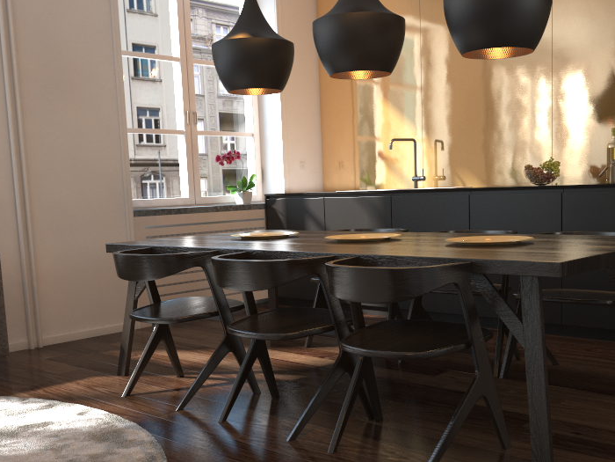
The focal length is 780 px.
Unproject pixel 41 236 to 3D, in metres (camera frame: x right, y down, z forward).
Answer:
(-1.64, 0.04, 4.93)

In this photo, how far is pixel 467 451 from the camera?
2623 millimetres

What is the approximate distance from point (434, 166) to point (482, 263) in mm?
3516

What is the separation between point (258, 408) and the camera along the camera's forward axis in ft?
10.7

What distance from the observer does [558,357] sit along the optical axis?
13.0 feet

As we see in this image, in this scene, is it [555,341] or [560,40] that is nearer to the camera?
[555,341]

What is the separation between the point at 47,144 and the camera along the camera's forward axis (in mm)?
4958

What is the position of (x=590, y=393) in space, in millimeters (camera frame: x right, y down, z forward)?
(1225, 700, 3258)

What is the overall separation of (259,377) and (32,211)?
6.46 ft

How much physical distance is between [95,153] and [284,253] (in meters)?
2.51

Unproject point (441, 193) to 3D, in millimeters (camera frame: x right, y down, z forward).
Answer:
(874, -245, 5060)

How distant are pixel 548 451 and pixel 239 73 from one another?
7.68ft

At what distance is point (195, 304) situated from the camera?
3631 millimetres

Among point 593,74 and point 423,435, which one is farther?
point 593,74

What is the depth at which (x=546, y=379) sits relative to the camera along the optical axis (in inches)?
93.6

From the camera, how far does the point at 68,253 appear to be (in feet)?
16.6

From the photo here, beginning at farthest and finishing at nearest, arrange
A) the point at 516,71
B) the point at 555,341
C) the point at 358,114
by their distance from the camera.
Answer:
the point at 358,114 > the point at 516,71 > the point at 555,341

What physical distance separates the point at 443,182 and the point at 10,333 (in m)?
3.18

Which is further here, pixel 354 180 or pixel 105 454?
pixel 354 180

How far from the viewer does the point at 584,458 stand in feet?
8.19

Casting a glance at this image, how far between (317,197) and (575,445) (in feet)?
11.4

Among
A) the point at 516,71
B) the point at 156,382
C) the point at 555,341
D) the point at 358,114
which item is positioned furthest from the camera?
the point at 358,114

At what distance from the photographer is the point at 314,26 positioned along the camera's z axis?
3.46m
